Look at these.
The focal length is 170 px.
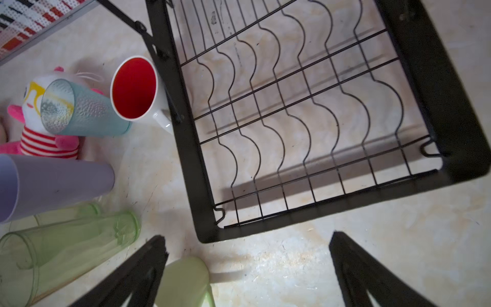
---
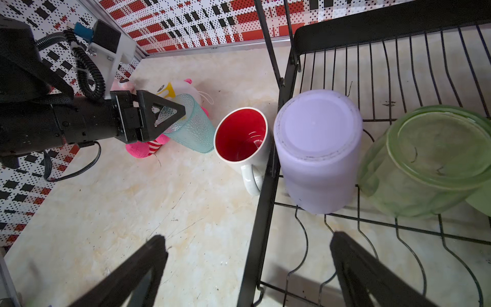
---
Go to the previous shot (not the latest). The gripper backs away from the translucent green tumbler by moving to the right.
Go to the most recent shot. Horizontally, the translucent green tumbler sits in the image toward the right.
